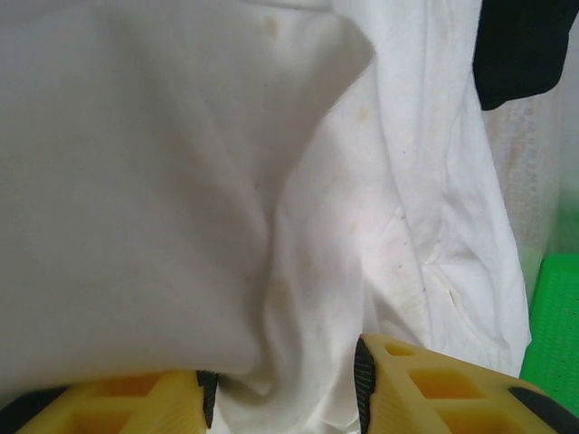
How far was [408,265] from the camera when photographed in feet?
0.510

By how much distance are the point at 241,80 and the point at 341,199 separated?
1.90 inches

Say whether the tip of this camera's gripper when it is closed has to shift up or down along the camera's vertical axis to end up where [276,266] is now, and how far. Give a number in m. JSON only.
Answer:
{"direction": "up", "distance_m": 0.021}

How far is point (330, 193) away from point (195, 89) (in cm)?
5.0

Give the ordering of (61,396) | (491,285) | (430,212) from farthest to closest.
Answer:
1. (491,285)
2. (430,212)
3. (61,396)

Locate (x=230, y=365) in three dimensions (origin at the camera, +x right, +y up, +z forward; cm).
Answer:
(-1.3, -3.5, 8.6)

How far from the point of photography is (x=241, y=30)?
0.101 m

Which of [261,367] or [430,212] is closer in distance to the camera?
[261,367]

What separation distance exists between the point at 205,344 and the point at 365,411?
0.134 feet

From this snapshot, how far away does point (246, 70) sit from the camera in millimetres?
104

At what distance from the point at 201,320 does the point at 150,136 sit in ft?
0.150

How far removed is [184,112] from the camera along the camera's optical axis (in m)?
0.090

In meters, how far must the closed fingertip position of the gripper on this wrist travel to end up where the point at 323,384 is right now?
0.030

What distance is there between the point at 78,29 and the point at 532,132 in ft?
1.482

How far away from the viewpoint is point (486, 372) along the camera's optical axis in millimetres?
70

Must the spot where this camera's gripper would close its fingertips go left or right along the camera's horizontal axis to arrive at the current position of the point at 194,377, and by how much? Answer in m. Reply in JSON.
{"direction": "left", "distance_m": 0.019}

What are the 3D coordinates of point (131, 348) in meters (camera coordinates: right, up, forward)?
(-0.031, -0.026, 0.072)

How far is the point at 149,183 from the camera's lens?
0.088 metres

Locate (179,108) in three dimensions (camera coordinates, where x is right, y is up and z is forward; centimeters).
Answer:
(-2.6, 2.8, 9.0)

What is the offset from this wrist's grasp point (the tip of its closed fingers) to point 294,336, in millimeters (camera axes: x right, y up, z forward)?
(2, 1, 8)

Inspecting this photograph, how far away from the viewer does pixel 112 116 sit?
81 mm

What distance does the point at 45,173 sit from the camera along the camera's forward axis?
2.87 inches

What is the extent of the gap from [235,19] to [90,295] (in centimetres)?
8.1

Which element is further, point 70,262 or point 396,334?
point 396,334

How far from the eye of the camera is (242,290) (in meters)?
0.095

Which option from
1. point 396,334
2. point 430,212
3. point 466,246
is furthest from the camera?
point 466,246

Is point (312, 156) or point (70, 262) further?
point (312, 156)
